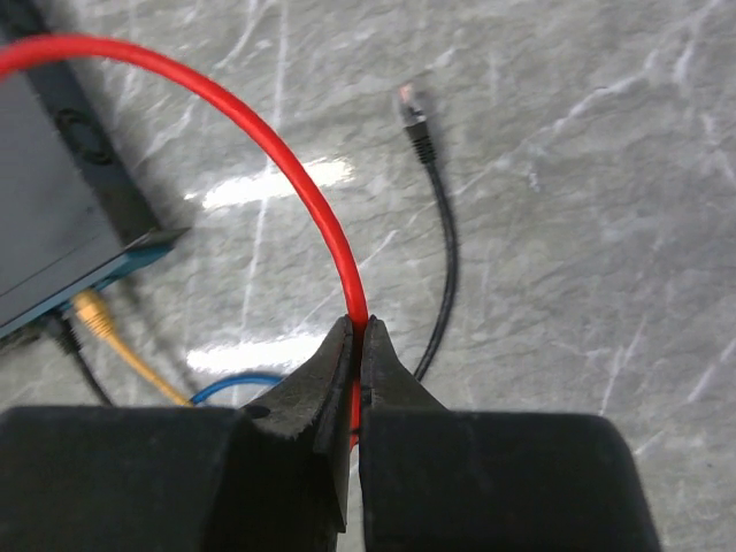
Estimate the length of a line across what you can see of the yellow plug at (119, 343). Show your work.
Real size ≈ 8.9 cm
Edges: (78, 294), (162, 393)
Size in the image = √((162 − 78)² + (393 − 294)²) = 130 px
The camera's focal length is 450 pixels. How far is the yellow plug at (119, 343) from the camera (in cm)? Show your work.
Distance from the camera = focal length × real size ÷ size in the image = 450 × 8.9 ÷ 130 = 30.8 cm
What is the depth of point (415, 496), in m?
0.030
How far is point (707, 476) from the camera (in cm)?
26.5
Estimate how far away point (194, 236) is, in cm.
29.3
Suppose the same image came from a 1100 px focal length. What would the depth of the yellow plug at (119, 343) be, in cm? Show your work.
Distance from the camera = focal length × real size ÷ size in the image = 1100 × 8.9 ÷ 130 = 75.3 cm
